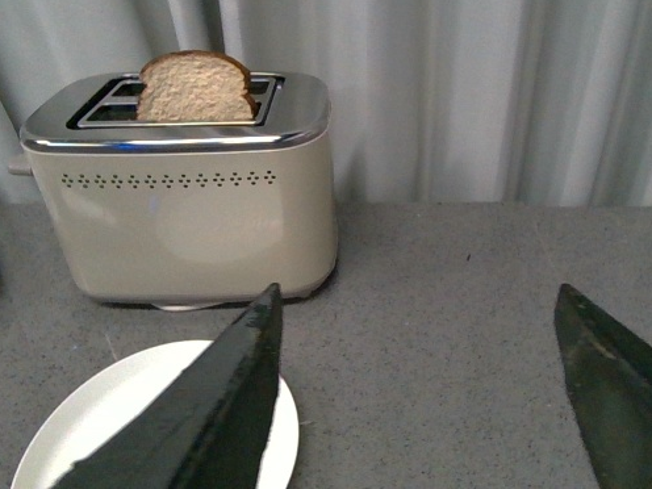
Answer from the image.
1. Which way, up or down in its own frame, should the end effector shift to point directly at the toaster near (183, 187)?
It's down in the gripper's frame.
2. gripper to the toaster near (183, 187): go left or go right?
Left for the toaster near (183, 187).
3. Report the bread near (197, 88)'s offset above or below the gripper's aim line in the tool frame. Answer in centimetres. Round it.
Move the gripper 8 centimetres down.
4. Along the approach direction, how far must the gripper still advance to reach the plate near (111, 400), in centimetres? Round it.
Approx. 19 centimetres.
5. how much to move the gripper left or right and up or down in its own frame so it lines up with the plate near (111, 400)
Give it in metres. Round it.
You'd move 0.21 metres left and 0.28 metres down.
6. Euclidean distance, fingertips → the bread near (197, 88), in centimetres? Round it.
About 38 centimetres from the bread near (197, 88).
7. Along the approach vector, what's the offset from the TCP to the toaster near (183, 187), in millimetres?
281 millimetres ahead.
